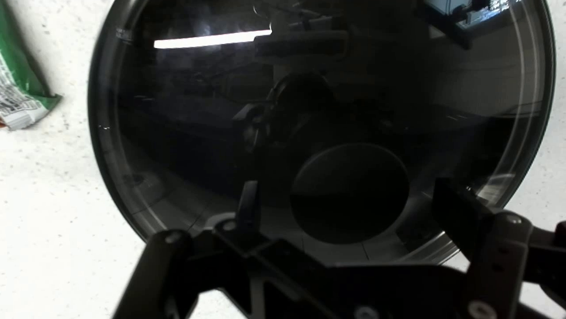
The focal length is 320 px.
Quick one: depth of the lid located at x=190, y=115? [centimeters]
23.8 cm

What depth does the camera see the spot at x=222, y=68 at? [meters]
0.230 m

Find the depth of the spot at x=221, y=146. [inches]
9.9 in

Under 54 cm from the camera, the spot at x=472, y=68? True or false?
True

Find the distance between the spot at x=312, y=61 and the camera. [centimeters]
23.6 cm

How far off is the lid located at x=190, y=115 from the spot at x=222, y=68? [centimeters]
4.2 cm

